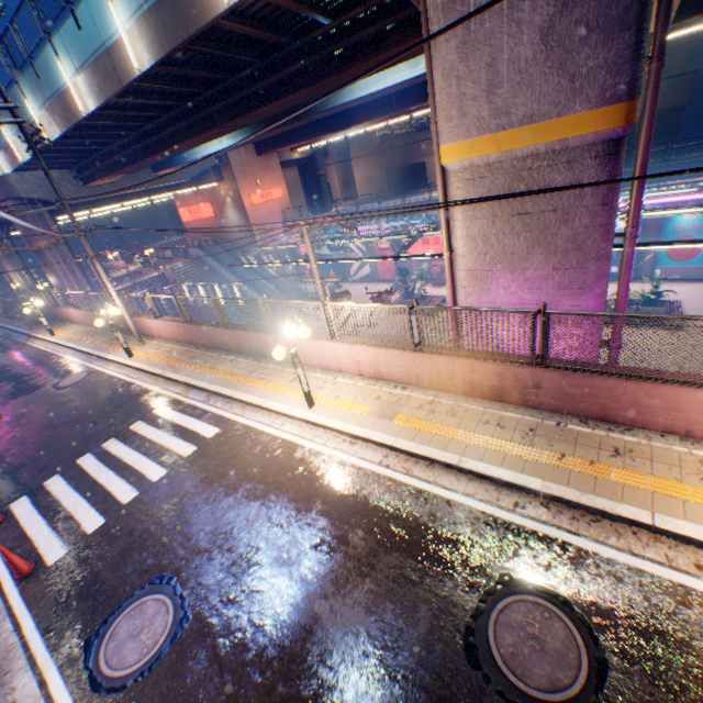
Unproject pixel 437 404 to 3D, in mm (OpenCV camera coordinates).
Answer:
(1980, 1223, 8070)

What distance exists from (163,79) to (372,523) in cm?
1721

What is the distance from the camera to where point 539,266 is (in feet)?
24.2

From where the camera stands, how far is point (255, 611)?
5199 mm

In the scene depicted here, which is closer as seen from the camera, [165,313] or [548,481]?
[548,481]

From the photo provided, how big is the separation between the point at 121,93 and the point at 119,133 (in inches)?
256

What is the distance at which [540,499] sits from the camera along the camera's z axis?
574 cm

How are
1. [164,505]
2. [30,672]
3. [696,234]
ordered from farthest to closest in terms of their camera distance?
1. [696,234]
2. [164,505]
3. [30,672]

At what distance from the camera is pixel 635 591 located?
4.42 metres

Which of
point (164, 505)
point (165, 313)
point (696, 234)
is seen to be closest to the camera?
point (164, 505)

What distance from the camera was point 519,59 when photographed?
233 inches

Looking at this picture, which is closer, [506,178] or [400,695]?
[400,695]

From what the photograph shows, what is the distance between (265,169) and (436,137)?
3470 cm

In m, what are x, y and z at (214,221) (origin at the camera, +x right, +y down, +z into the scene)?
(-15.42, -14.67, 39.62)

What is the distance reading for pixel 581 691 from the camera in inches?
148

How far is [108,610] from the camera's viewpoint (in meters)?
5.70

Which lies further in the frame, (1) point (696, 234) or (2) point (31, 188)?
(2) point (31, 188)

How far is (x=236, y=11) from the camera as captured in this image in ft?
32.6

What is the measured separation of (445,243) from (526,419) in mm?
4486

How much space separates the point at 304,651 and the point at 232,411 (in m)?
6.54

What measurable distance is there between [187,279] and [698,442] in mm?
36999

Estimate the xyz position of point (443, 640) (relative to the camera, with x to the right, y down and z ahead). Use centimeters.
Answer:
(115, 363, 441)

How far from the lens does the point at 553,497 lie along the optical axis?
5594mm
